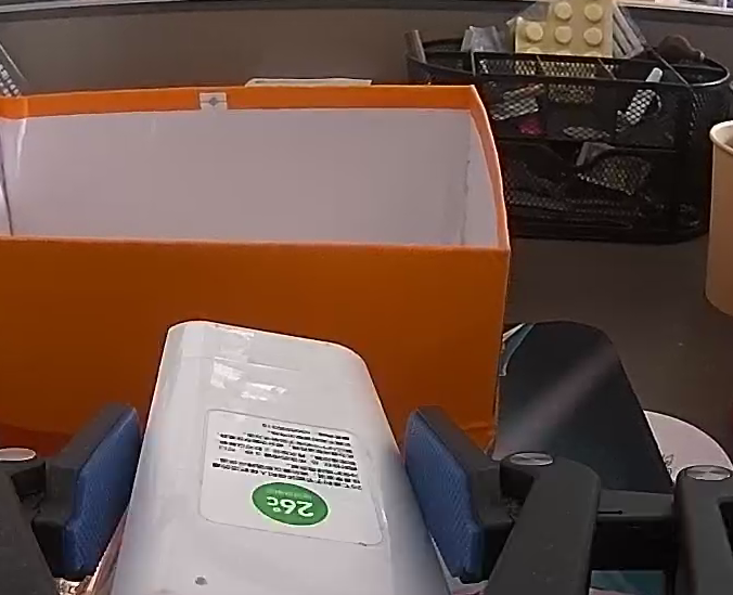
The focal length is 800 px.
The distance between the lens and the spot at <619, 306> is 43 cm.
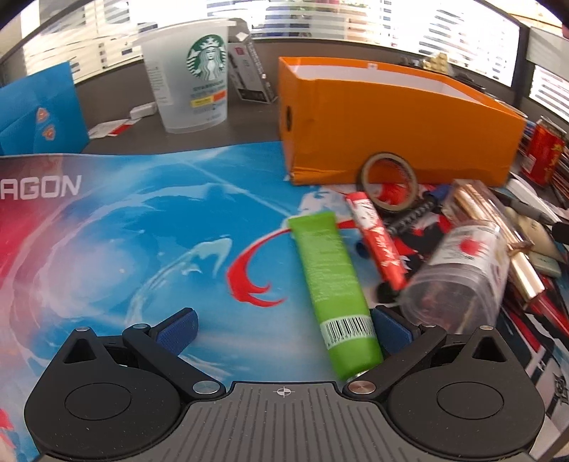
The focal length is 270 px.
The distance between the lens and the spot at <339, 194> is 24 cm.
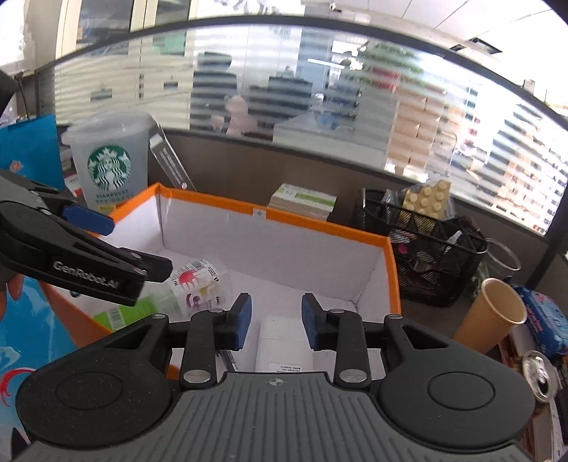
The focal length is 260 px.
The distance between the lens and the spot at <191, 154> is 46 cm.
